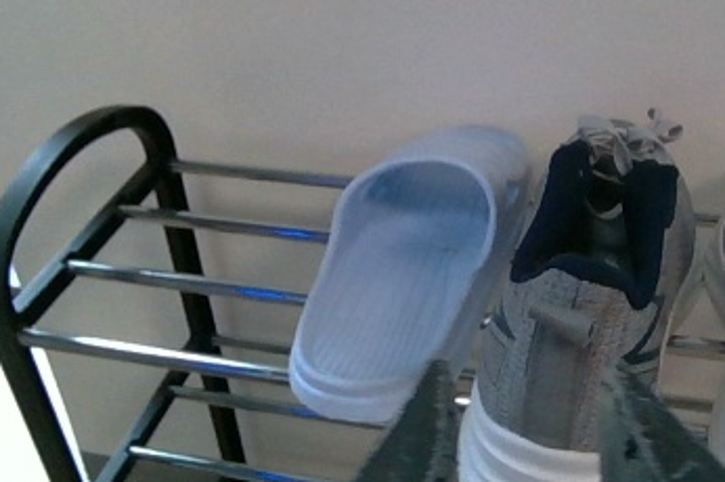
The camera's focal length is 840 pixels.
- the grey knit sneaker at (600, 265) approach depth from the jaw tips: 15.7 centimeters
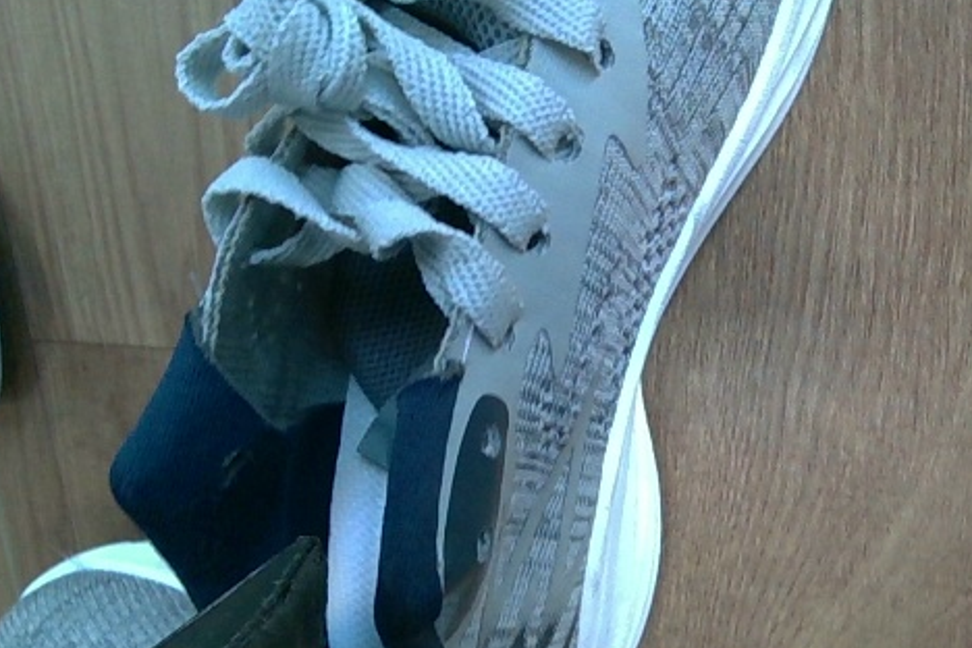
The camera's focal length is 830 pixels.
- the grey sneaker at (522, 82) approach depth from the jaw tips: 3.7 centimeters
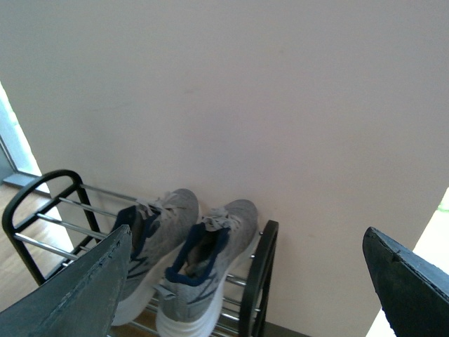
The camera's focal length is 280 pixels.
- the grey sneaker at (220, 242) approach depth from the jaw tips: 21.1 centimeters
